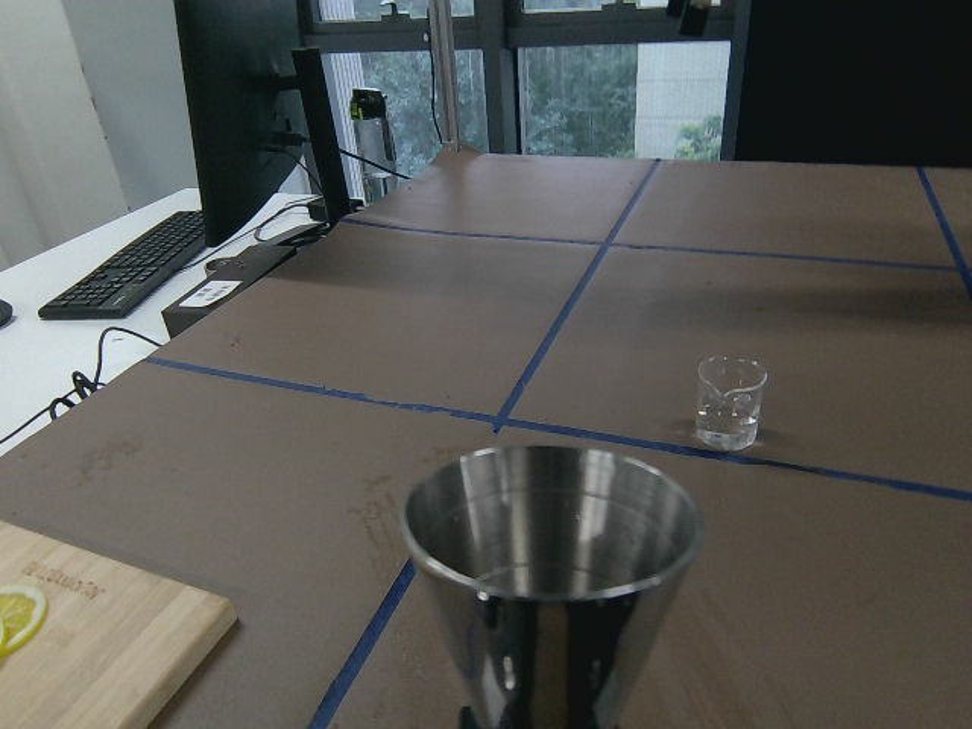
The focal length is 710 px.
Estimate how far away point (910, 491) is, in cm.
48.7
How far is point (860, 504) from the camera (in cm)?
48.0
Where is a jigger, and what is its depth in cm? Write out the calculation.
Pixel: (535, 646)
Endpoints: (424, 587), (676, 587)
Span in pixels = 676 - 424 = 252 px
Real span ≈ 7.7 cm
Depth = focal length * real span / span in pixels = 710 * 7.7 / 252 = 21.7 cm
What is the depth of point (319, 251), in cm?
96.0
